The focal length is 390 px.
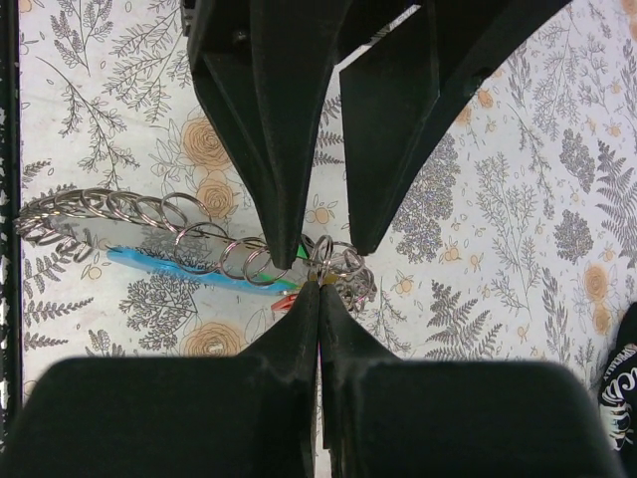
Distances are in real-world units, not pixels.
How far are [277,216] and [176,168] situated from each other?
0.165m

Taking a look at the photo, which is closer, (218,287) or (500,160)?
(218,287)

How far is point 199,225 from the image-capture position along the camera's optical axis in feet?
0.837

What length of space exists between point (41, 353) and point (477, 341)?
13.06 inches

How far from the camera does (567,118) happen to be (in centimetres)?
43.4

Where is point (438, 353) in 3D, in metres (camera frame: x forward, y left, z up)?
(0.335, -0.100, -0.094)

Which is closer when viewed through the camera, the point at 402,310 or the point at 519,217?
the point at 402,310

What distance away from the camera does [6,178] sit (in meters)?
0.228

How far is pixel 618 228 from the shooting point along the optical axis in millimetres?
451

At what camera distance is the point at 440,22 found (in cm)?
10.6

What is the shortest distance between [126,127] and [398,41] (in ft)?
0.667

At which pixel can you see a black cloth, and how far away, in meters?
(622, 368), 0.388 meters

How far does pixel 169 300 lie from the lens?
0.256m

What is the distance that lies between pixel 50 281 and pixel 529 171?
1.395 ft

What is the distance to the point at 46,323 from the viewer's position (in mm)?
228

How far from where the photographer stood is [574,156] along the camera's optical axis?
17.01 inches

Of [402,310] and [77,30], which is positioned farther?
[402,310]

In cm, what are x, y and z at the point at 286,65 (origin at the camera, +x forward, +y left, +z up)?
(8.7, 0.8, 4.0)
